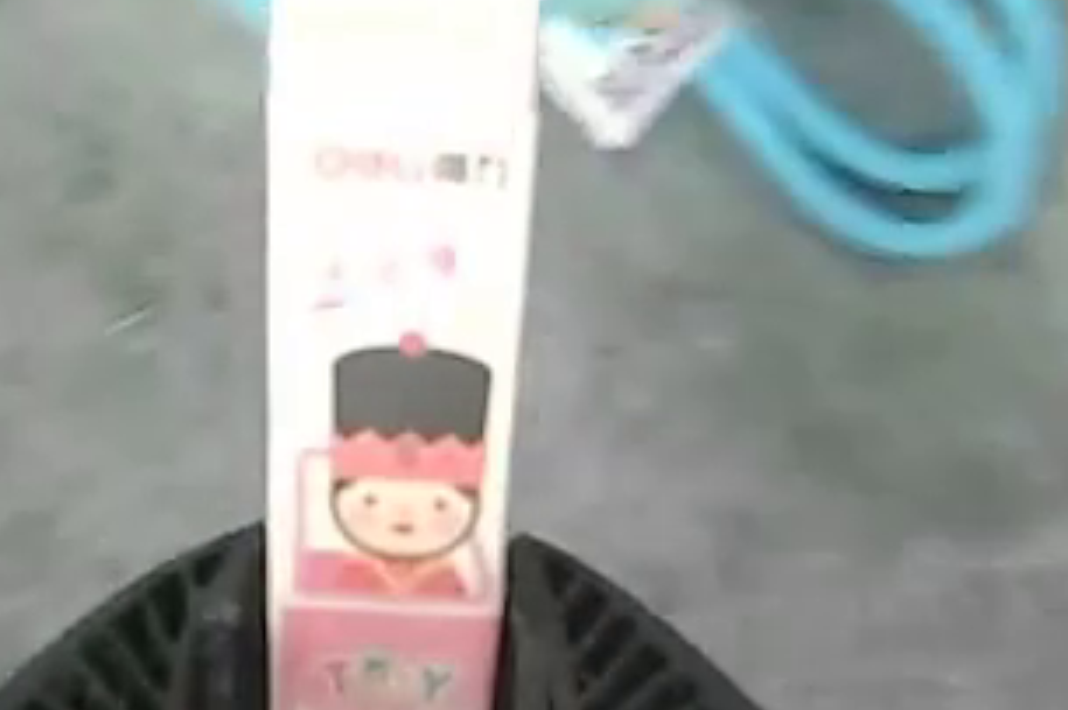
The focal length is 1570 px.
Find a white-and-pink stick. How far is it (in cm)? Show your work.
Location: (393, 302)
Opposite edges: (267, 372), (512, 372)
Size in pixels = 512 - 267 = 245 px
Real size ≈ 1.7 cm
Depth = focal length × real size / size in pixels = 1570 × 1.7 / 245 = 10.9 cm
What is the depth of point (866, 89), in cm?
23.3
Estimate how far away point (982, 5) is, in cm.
23.2
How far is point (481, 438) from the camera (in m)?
0.114
